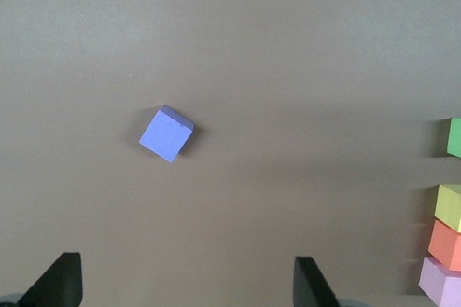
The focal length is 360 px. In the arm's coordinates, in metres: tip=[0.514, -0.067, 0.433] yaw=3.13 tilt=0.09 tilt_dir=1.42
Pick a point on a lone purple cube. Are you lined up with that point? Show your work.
Lone purple cube: at (166, 135)
Going straight down, the gripper lands at: (208, 129)
Gap right in the picture ≈ -0.061 m
Gap up in the picture ≈ 0.000 m
Picture right, in the arm's axes = (cos(yaw), sin(yaw)) = (cos(3.13), sin(3.13)) = (-1.000, 0.012)
Picture up, in the arm's axes = (-sin(yaw), cos(yaw)) = (-0.012, -1.000)
Move = gap right · picture right + gap up · picture up = -0.061 · (-1.000, 0.012) + 0.000 · (-0.012, -1.000) = (0.061, -0.001) m
Goal = tip + move = (0.514, -0.067) + (0.061, -0.001) = (0.575, -0.068) m
Length of the move = √(0.061² + (-0.001)²) = 0.061 m
Lined up (within 0.02 m)? 0.061 ≥ 0.02, so no
